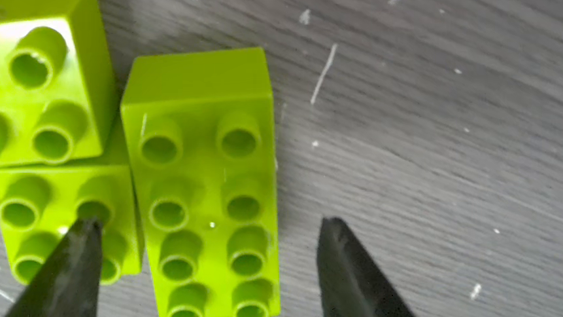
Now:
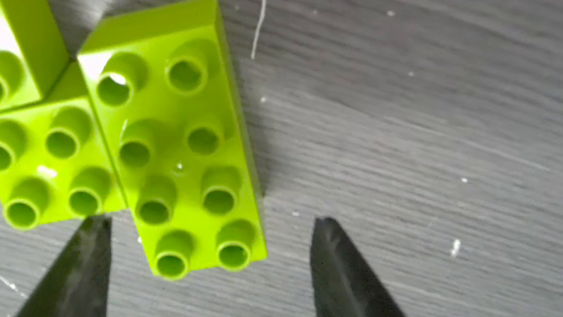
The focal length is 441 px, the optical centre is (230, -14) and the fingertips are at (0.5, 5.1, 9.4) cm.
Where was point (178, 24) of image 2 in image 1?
[240, 87]
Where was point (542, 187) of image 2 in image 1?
out of view
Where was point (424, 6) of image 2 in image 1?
[491, 67]
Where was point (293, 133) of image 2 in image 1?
[340, 178]
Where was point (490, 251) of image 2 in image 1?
[507, 295]
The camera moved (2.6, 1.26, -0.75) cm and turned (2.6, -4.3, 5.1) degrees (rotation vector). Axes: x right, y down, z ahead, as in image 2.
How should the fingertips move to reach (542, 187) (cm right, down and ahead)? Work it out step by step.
Same point in image 1: out of view, so can't triangulate
Estimated depth ≈ 12.7 cm
Right of the camera ≈ 9.0 cm
Down from the camera ≈ 5.4 cm
From the fingertips = (right, down, depth) - fingertips = (9.0, 5.4, 12.7) - (0.5, 5.1, 9.4) = (8.5, 0.3, 3.3) cm
Between the fingers? no
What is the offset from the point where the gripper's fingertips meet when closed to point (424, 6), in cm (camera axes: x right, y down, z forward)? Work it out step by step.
Same point in image 1: (491, 67)
Lens distortion: small
Corrected for the turn = (491, 67) rotated by (-2.6, 4.3, -5.1) degrees = (548, 66)
Disparity in x = 548 - 424 = 124 px
Pixels from centre = 548 - 230 = 318 px
Depth = (focal length · move right - pixels from centre · move ahead) / disparity = (441 · 2.6 - 318 · (-0.75)) / 124 = (1146.6 - (-238.5)) / 124 = 1385.1 / 124 = 11.2 cm
Right of the camera = (x - centre x) · depth / focal length = (424 - 230) · 11.2 / 441 = 4.9 cm
Down from the camera = (y - centre y) · depth / focal length = (6 - (-14)) · 11.2 / 441 = 0.5 cm
From the fingertips = (right, down, depth) - fingertips = (4.9, 0.5, 11.2) - (0.5, 5.1, 9.4) = (4.4, -4.6, 1.8) cm
Between the fingers? no
